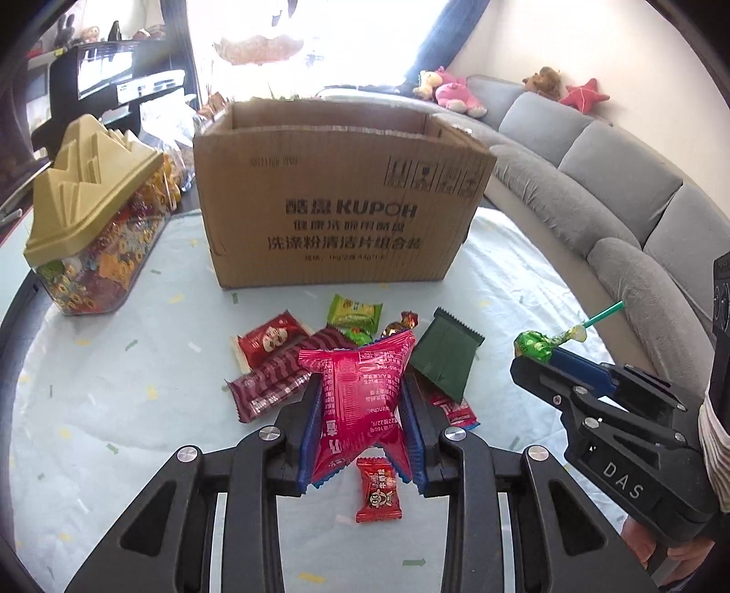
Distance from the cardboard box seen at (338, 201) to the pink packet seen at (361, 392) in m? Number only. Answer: 0.15
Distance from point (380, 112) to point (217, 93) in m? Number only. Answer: 0.36
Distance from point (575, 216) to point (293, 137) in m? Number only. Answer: 0.94
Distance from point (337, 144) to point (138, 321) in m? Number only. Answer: 0.23
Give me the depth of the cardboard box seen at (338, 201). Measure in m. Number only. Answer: 0.20
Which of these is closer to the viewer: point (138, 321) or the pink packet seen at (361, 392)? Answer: pink packet seen at (361, 392)
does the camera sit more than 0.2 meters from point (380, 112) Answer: Yes
